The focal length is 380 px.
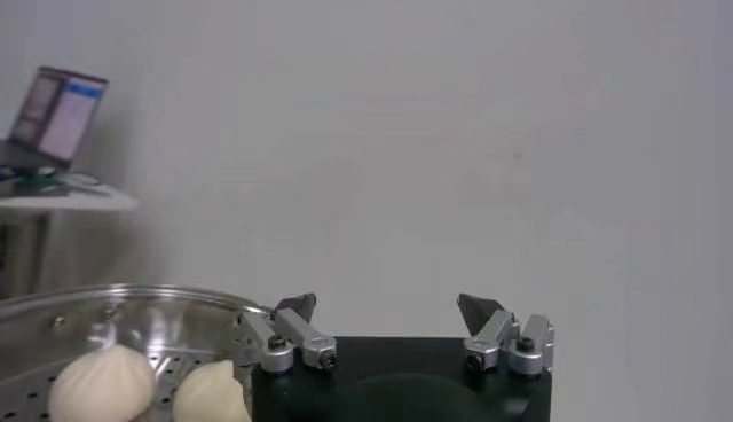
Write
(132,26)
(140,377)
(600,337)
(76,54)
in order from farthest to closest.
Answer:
(76,54) → (132,26) → (600,337) → (140,377)

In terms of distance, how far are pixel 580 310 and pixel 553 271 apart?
47mm

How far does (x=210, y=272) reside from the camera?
785mm

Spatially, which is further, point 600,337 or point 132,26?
point 132,26

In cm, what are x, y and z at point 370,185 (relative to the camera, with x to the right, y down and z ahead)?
(0.0, -4.1, 56.8)

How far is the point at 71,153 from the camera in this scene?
91.8 cm

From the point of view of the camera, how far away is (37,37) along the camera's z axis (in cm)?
118.9

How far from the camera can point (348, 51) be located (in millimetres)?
604

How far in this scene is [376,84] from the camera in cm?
56.8

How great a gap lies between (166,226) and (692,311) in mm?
958

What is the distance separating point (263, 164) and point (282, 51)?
0.709ft

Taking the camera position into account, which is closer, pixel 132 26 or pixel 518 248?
pixel 518 248

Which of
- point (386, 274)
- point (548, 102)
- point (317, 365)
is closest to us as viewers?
point (317, 365)

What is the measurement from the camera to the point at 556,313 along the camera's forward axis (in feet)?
1.333

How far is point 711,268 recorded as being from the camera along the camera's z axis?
33.4 cm

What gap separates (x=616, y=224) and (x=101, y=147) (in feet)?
4.079

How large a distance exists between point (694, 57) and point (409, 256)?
0.365 m

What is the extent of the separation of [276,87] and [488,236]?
0.488m

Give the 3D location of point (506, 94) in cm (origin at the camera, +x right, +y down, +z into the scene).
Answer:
(16.3, -14.2, 44.9)

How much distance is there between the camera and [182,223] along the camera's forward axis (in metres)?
0.856

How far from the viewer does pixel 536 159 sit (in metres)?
0.425

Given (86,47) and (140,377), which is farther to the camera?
(86,47)

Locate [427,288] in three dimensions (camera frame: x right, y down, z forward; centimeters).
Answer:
(7.6, 10.1, 50.1)
